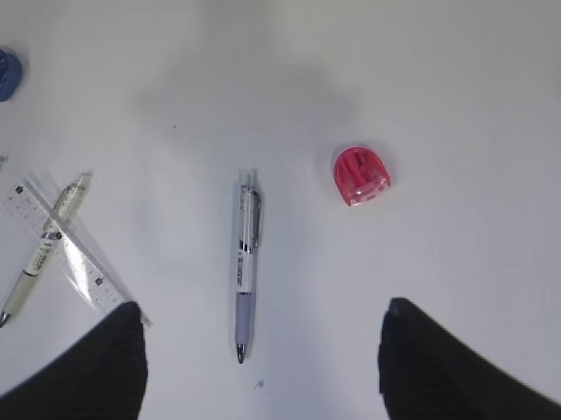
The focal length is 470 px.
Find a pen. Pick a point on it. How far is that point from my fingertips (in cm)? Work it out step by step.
Where the fingertips would meet: pixel (259, 313), depth ≈ 12.1 cm
Pen: pixel (249, 195), depth ≈ 36.9 cm
Ahead = object depth − fingertip depth = 36.9 − 12.1 = 24.8 cm
Right of the fingertips ≈ -1.0 cm
Down from the fingertips ≈ -3.9 cm
Straight-line distance = √(ahead² + right² + down²) = √(24.8² + (-1.0)² + (-3.9)²) = 25.1 cm
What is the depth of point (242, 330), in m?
0.37
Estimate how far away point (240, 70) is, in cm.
38.0
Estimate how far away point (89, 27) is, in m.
0.40
